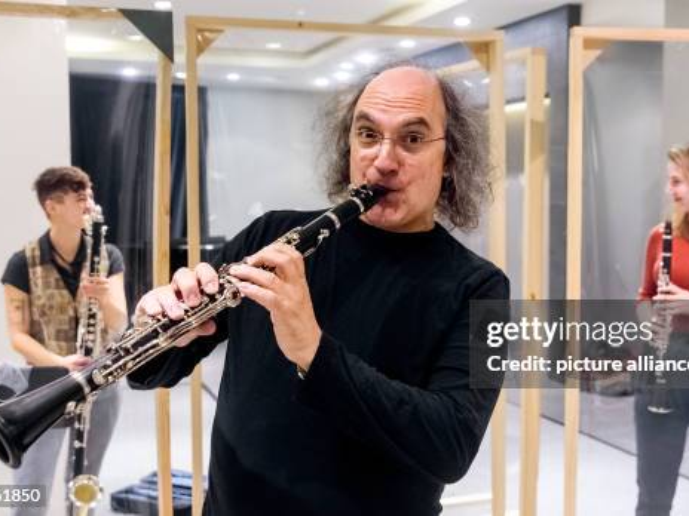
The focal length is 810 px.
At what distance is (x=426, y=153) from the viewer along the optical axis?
1.43 m

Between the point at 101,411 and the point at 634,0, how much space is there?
371 centimetres

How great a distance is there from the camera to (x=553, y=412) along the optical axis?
5.02 metres

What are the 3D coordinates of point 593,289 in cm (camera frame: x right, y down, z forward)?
(85, 11, 273)

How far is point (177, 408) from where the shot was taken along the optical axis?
4646 millimetres

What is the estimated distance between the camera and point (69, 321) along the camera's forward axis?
99.9 inches

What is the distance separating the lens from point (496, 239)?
2781mm

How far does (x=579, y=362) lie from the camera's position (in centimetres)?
256

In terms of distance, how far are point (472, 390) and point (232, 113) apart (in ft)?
5.78

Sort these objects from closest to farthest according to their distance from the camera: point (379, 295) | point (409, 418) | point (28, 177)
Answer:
point (409, 418) → point (379, 295) → point (28, 177)

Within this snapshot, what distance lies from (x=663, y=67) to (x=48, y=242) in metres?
2.21

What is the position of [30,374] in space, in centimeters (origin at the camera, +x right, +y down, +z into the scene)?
(-95, 36, 253)

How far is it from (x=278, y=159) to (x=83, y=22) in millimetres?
737

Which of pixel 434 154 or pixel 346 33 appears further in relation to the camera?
pixel 346 33

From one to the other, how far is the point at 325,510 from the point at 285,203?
160cm

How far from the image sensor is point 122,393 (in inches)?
109

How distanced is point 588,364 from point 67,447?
66.4 inches

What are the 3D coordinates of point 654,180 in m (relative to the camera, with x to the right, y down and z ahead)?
(1.07, -0.27, 2.77)

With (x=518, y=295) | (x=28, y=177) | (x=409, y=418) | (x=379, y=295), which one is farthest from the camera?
(x=518, y=295)

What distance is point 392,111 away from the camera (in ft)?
4.58

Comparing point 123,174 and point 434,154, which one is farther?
point 123,174

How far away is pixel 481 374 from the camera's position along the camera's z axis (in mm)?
1400
